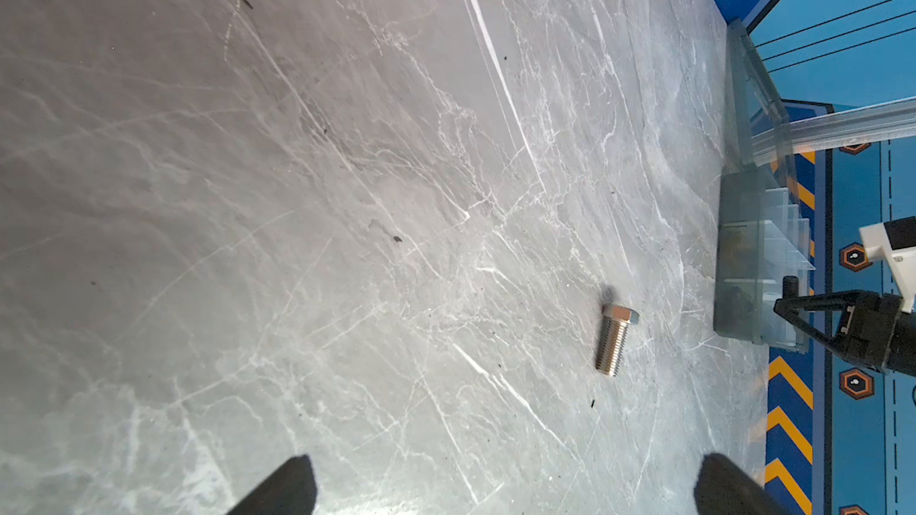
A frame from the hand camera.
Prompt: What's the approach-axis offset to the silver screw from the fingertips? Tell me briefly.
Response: 18.9 cm or so.

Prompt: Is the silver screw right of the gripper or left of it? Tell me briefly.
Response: My answer: right.

